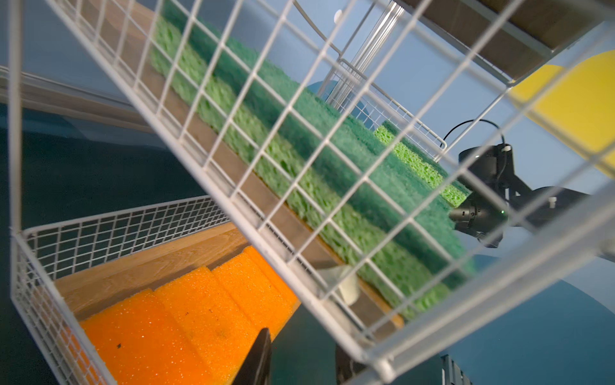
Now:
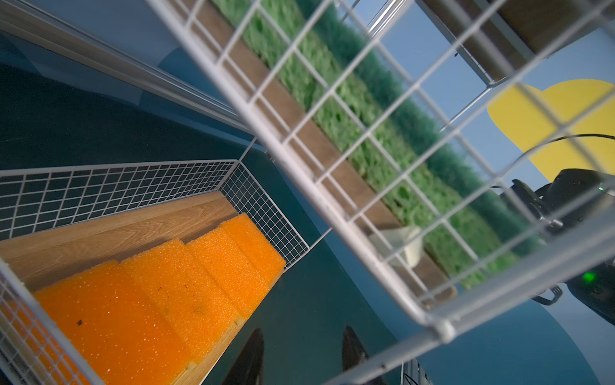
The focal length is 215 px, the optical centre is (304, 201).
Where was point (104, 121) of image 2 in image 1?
[144, 171]
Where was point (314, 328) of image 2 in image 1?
hidden
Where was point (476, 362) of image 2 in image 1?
[531, 371]
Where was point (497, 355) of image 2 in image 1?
[555, 363]
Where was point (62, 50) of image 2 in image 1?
[108, 120]
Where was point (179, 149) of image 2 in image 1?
hidden
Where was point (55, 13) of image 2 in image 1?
[101, 90]
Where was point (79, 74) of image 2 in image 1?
[121, 134]
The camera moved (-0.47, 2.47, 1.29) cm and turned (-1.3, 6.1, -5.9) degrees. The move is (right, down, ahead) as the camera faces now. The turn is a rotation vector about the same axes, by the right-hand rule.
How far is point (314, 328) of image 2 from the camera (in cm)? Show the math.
In image 1: hidden, so can't triangulate
Depth by eye ≈ 36.8 cm
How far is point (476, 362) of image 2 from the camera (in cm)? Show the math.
In image 1: (531, 371)
Lens distortion: small, but non-square pixels can throw off triangulation
Depth by eye ≈ 54.9 cm
